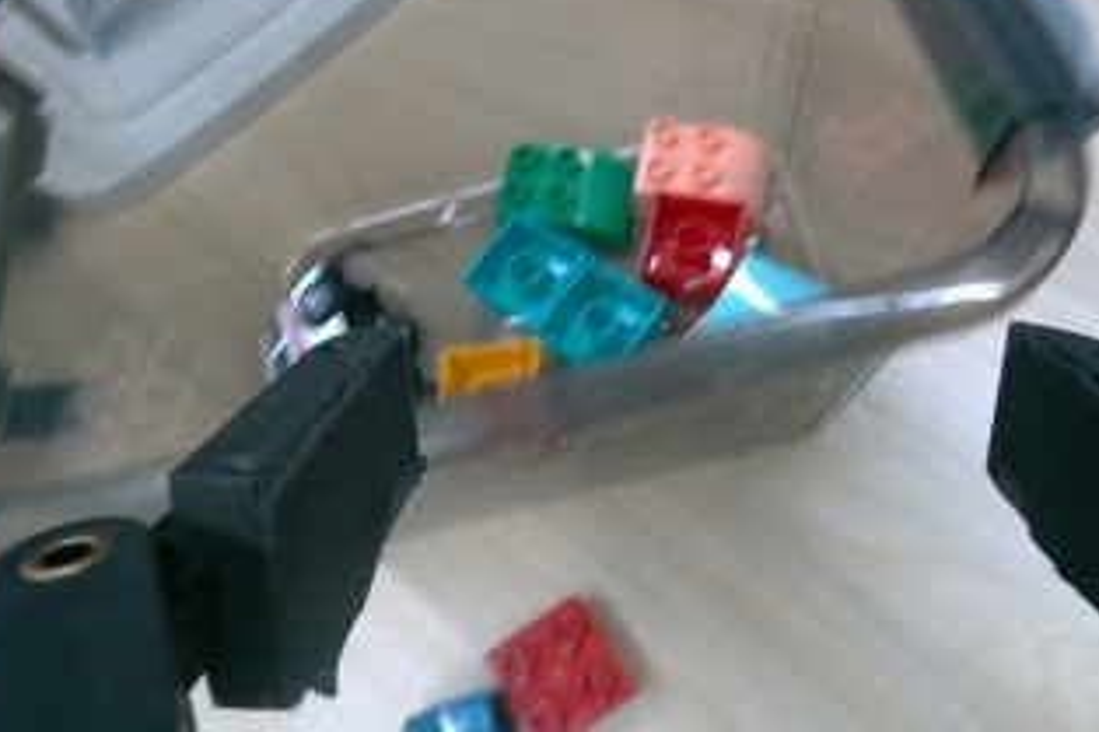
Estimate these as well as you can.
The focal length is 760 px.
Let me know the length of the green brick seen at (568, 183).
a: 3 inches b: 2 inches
b: 2 inches
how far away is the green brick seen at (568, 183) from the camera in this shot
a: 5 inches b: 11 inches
b: 11 inches
